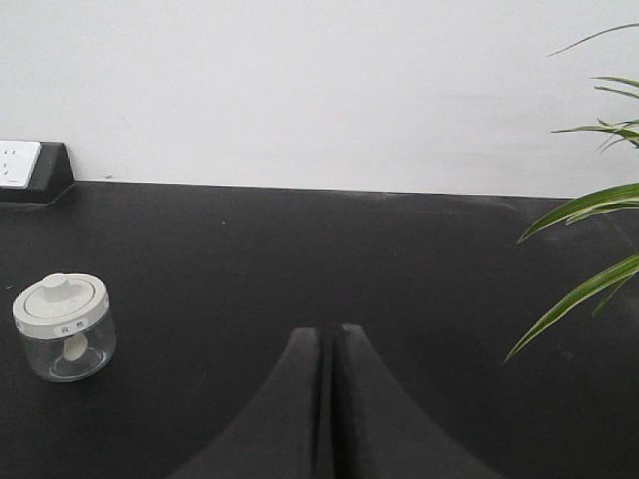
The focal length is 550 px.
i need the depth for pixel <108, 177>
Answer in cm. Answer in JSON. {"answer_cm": 92.5}
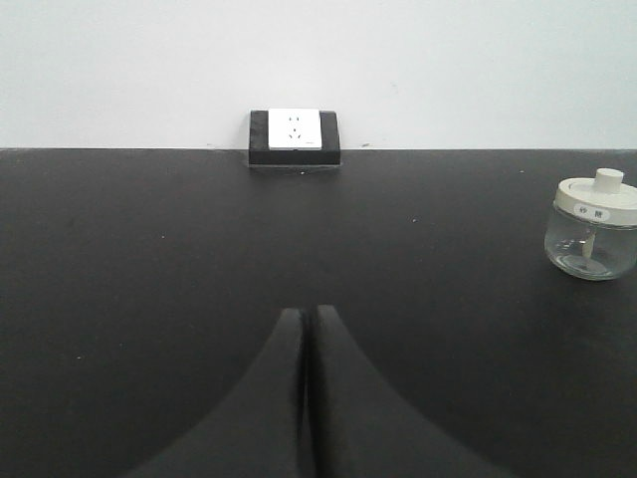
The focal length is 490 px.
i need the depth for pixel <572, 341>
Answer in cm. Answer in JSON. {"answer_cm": 38.8}
